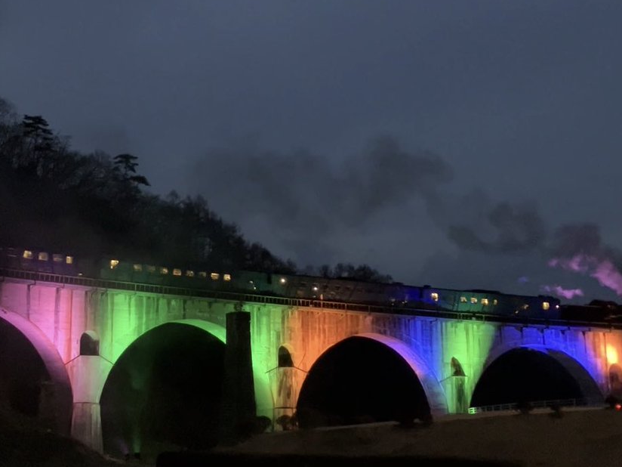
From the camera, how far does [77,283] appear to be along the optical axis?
1814 inches

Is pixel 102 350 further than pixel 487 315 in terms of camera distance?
No

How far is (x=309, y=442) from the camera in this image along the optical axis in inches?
1370

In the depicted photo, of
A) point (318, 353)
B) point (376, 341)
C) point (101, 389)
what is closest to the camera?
point (101, 389)

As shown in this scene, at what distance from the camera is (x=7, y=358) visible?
50322mm

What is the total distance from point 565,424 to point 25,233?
47.2 metres

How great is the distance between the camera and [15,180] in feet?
230

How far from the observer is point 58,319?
45.1m

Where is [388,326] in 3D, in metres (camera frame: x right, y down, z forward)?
(6.09, 7.29, 62.18)

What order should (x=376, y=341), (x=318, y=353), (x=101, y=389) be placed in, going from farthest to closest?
(x=376, y=341) > (x=318, y=353) > (x=101, y=389)

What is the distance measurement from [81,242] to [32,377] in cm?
2002

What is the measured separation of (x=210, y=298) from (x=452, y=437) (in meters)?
24.9

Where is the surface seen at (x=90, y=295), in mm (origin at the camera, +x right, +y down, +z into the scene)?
(-13189, 3688, 46812)

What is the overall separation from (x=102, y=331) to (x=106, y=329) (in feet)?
0.99

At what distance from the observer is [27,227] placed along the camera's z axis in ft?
211

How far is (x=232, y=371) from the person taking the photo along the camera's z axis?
47.6 meters

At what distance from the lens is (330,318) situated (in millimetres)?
58832

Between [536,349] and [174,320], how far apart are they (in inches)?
1487

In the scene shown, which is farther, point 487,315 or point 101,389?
point 487,315

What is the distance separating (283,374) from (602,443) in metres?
30.7

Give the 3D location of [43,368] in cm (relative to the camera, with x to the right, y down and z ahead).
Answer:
(-1688, 850, 4918)

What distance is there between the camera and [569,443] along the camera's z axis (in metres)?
26.8
